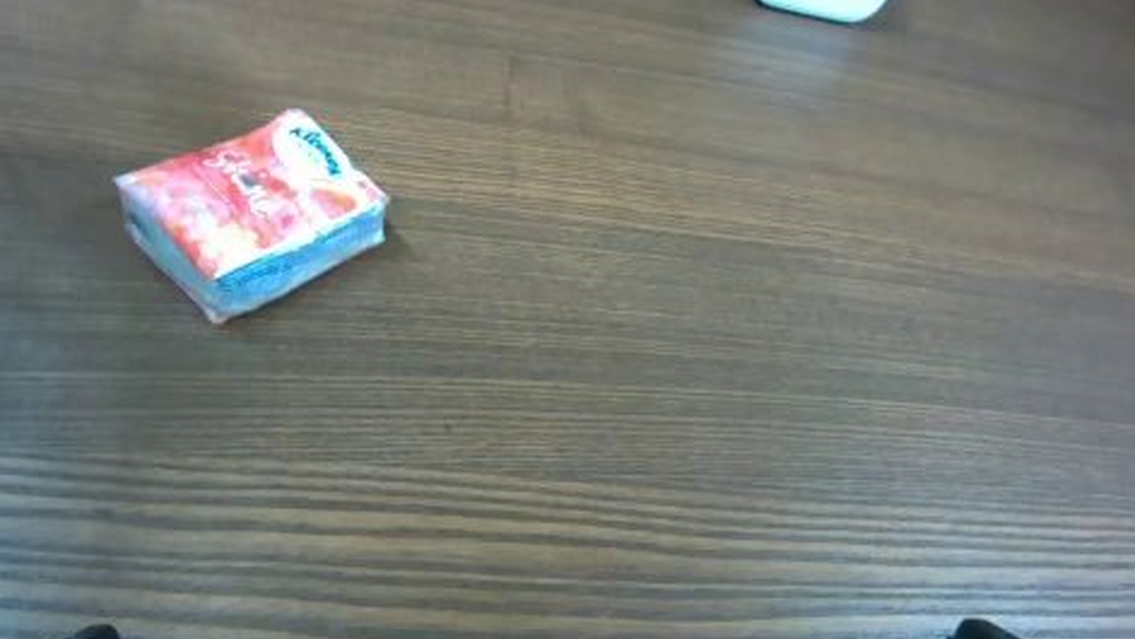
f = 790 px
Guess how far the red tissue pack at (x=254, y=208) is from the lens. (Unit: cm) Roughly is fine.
25 cm from the camera.
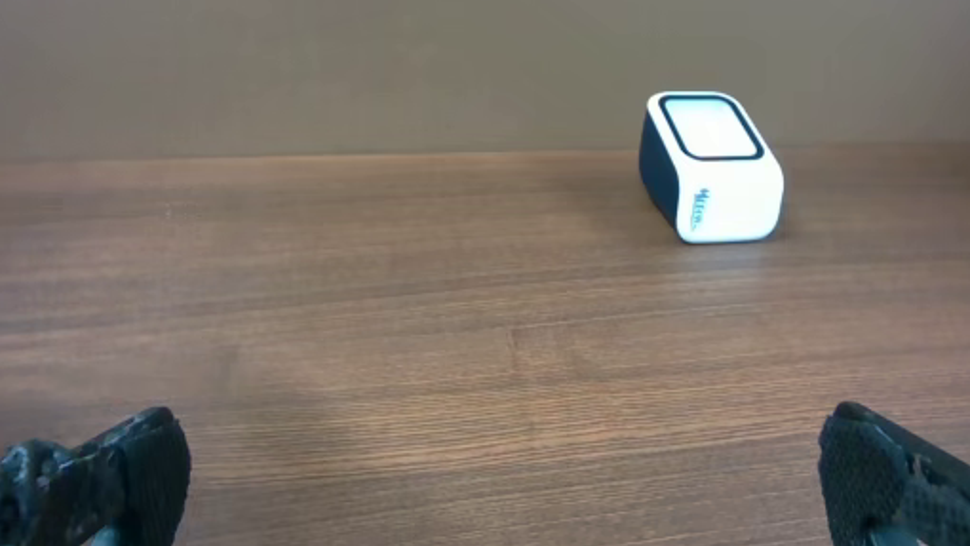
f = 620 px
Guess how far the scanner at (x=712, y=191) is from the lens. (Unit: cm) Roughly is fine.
47 cm from the camera.
